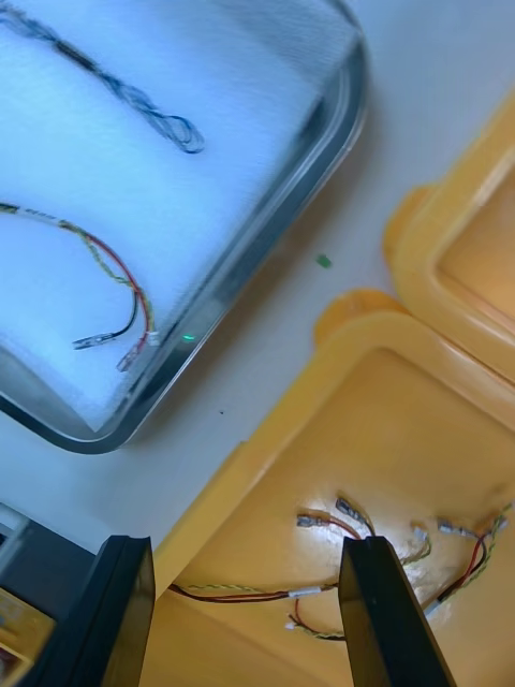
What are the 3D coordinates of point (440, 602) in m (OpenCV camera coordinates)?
(0.133, 0.180, 0.289)

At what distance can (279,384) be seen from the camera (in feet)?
0.826

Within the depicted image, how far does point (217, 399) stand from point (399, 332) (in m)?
0.131

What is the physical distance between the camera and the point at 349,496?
270mm

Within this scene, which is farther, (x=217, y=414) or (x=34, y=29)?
(x=217, y=414)

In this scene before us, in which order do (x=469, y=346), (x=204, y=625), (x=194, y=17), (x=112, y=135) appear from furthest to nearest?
(x=204, y=625), (x=112, y=135), (x=194, y=17), (x=469, y=346)

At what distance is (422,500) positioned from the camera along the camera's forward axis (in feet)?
0.866

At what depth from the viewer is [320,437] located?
0.844 ft

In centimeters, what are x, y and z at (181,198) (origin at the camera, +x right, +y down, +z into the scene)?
(-3.3, -7.3, 21.2)

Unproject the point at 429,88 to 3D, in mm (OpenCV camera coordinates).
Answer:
(82, -115, 189)

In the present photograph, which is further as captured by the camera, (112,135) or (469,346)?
(112,135)

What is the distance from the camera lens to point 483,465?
0.250 m

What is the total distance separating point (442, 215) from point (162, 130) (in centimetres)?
13.5

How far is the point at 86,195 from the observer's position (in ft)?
0.713

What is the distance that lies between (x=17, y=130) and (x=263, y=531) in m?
0.279

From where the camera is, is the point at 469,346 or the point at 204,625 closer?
the point at 469,346

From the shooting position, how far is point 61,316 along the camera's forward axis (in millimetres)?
244

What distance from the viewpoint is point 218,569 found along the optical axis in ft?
1.011

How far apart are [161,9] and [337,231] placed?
12.7 centimetres

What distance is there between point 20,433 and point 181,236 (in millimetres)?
184

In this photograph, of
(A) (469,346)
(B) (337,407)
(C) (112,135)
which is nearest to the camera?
(A) (469,346)

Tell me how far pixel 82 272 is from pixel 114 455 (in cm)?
12.8

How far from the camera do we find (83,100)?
0.201m
